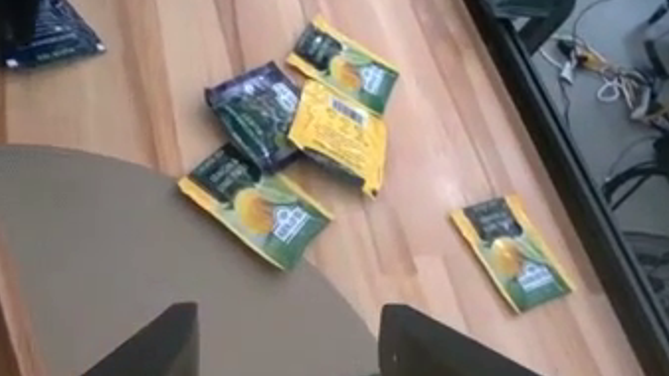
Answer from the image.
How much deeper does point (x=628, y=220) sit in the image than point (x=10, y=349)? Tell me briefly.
Something like 178.5cm.

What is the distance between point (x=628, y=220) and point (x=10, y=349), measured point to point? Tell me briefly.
Best guess: 202.1cm.

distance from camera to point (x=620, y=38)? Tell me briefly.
About 280.3cm from the camera.

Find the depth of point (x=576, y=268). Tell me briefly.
That's 46.6cm.

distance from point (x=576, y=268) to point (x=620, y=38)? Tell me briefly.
Looks like 261.1cm.

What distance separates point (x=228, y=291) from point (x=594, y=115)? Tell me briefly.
Just about 225.7cm.

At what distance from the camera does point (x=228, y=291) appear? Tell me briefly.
Roughly 31.8cm.

